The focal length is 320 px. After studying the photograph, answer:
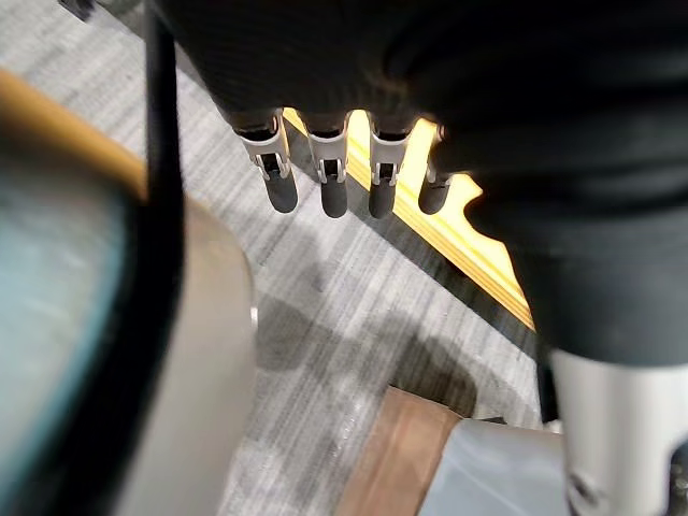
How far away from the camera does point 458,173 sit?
0.07 m

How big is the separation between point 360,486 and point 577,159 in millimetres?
643

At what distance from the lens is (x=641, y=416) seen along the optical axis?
0.169 feet

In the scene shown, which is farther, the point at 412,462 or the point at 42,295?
the point at 412,462

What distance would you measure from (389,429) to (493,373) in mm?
324

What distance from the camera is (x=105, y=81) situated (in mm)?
496

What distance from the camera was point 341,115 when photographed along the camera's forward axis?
0.312 ft

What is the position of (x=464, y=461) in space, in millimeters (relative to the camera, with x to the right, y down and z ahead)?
(149, 266, 454)

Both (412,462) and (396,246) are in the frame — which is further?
(396,246)

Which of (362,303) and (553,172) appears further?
(362,303)

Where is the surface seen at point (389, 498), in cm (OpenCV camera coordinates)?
(5.0, 35.2, 50.4)

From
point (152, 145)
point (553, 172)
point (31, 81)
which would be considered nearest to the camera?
point (553, 172)

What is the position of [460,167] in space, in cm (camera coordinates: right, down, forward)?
(2.0, -1.9, 6.2)

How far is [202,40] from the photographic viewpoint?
62 mm

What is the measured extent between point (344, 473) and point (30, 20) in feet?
2.86

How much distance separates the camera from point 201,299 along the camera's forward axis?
79 millimetres

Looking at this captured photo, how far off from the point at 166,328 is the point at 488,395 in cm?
81.3

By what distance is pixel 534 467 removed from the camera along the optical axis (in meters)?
0.38

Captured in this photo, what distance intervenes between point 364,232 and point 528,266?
0.61 metres

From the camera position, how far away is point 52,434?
59mm

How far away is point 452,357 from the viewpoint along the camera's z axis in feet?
2.37

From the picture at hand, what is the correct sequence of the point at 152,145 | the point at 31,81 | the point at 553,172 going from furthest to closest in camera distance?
the point at 31,81, the point at 152,145, the point at 553,172

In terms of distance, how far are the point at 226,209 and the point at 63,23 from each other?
35.8cm
